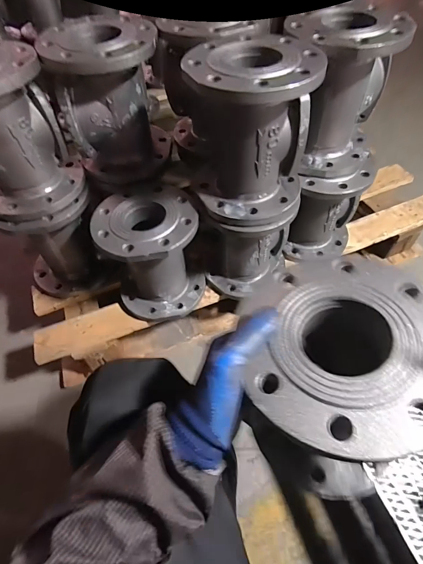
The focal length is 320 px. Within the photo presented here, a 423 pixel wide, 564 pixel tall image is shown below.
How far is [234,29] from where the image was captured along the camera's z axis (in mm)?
515

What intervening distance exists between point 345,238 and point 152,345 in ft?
1.854

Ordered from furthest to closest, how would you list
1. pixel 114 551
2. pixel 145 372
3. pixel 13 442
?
pixel 13 442 → pixel 145 372 → pixel 114 551

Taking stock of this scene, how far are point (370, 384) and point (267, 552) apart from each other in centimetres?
57.3

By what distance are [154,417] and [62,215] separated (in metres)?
0.477

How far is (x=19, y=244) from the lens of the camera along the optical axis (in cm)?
90.4

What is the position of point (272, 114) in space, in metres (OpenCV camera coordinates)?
(0.086, -0.237, 0.455)

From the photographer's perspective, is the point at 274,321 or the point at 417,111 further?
the point at 417,111

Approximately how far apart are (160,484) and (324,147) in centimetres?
62.4

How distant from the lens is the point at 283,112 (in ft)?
1.525

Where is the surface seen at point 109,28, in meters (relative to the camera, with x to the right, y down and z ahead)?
(-0.162, -0.405, 0.514)

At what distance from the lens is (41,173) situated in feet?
1.937

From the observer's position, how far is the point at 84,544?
0.244 m

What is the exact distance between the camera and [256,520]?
650 mm

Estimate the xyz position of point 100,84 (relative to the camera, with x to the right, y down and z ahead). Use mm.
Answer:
(-187, -331, 541)

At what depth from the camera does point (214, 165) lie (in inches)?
24.27

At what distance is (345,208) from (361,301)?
19.68 inches

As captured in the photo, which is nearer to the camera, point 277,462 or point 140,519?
point 140,519

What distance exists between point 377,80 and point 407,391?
57.2 centimetres

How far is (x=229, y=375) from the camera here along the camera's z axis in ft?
0.879

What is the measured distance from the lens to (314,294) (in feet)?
1.044

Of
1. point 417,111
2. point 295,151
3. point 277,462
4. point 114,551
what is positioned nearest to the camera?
point 114,551
